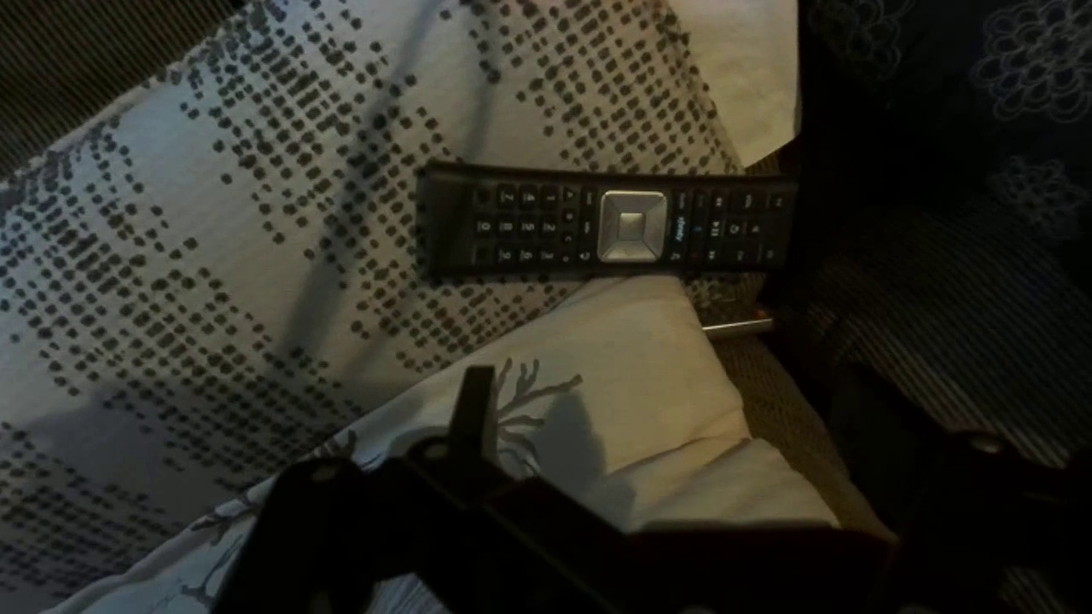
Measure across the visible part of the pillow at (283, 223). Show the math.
Physical size ≈ 18.7 cm
Edge pixels: (182, 58), (390, 397)
Size in pixels = √((390 - 182)² + (397 - 58)²) = 398 px
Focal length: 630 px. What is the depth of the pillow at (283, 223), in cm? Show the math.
Depth = focal length × physical size / size in pixels = 630 × 18.7 / 398 = 29.6 cm
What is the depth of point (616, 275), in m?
0.321
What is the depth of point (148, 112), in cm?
28.1
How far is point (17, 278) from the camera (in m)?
0.276
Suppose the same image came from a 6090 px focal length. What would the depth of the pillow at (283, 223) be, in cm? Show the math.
Depth = focal length × physical size / size in pixels = 6090 × 18.7 / 398 = 286.1 cm
